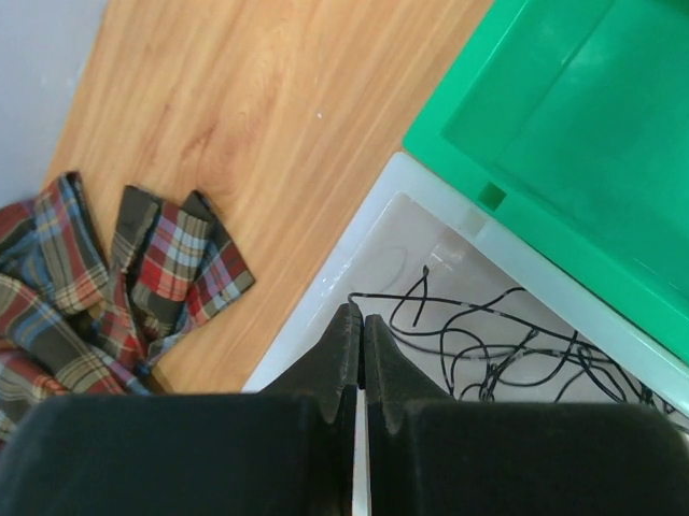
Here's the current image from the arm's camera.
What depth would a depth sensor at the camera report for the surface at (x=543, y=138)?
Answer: 19.7 centimeters
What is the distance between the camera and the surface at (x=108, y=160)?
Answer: 34.9 centimeters
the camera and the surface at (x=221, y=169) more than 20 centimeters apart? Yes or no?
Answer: yes
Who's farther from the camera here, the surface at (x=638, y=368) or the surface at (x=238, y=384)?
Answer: the surface at (x=238, y=384)
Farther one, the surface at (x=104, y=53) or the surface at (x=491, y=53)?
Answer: the surface at (x=104, y=53)
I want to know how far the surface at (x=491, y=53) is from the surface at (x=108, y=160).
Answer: 30.6 centimeters
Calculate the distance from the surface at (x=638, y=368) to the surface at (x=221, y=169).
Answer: 25.0 centimeters
